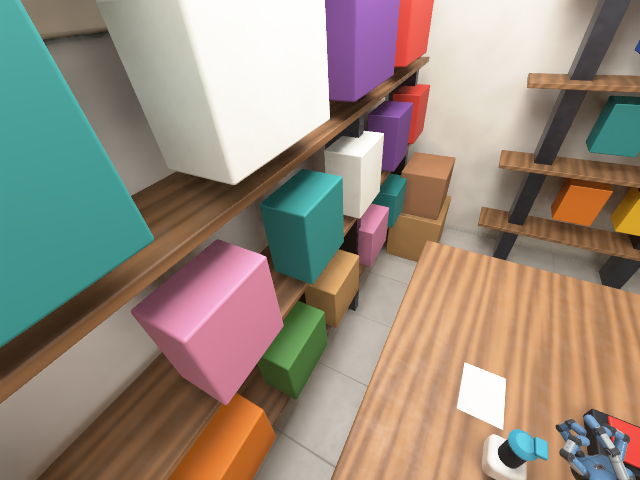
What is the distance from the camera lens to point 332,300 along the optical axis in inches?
54.55

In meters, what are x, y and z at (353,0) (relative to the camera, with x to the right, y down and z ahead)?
(0.093, -0.661, 0.796)

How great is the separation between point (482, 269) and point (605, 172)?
1.236m

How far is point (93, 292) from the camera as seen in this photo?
0.473m

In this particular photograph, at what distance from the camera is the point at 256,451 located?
3.359ft

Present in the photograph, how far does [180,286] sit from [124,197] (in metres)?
0.350

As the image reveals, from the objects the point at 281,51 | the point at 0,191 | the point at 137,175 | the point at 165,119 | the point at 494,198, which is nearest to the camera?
the point at 0,191

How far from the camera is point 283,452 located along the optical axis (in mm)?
1525

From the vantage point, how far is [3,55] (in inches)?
10.38

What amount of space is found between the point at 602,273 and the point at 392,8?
8.351ft

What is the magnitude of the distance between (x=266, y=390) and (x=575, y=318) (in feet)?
4.301

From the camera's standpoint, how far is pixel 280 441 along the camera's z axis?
61.57 inches

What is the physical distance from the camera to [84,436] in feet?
2.499

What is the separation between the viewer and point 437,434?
2.838ft

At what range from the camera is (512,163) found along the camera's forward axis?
6.435ft

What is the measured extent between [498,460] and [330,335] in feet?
4.432

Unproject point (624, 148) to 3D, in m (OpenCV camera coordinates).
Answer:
(1.756, -0.528, 1.662)

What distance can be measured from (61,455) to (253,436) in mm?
506

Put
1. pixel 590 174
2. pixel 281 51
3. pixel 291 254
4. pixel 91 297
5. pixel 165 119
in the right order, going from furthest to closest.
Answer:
pixel 590 174 > pixel 291 254 > pixel 281 51 > pixel 165 119 > pixel 91 297

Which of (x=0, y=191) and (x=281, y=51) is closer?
(x=0, y=191)

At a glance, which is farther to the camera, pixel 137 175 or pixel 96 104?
pixel 137 175

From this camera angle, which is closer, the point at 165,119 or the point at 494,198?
the point at 165,119

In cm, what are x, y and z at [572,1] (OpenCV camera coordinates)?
(142.5, -134.6, 162.7)
